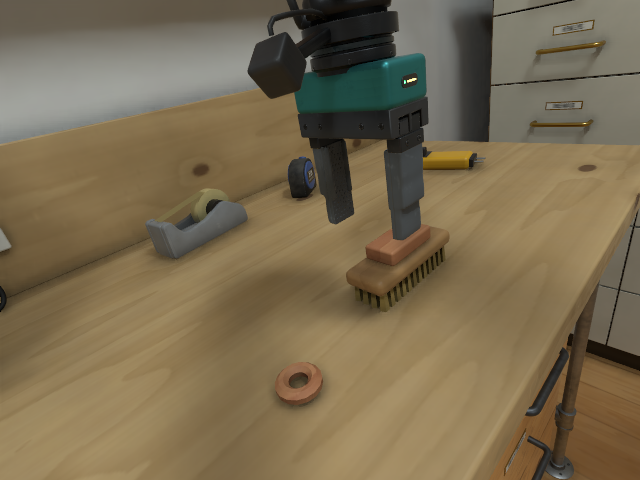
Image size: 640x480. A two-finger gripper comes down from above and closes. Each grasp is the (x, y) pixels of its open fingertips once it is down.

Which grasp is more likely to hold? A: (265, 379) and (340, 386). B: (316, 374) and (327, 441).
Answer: A

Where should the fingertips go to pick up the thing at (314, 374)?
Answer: [[263, 399], [335, 375]]

